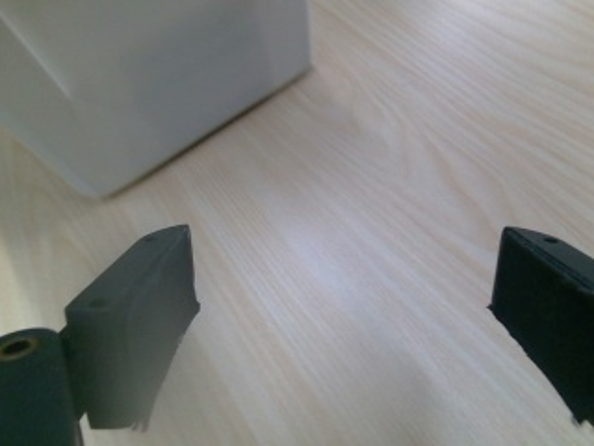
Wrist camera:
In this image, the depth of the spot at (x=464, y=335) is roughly 16.0cm.
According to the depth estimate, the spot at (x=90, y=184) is 20.2cm from the camera.
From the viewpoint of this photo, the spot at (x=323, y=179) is 20.5cm away.
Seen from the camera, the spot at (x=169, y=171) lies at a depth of 22.1cm.
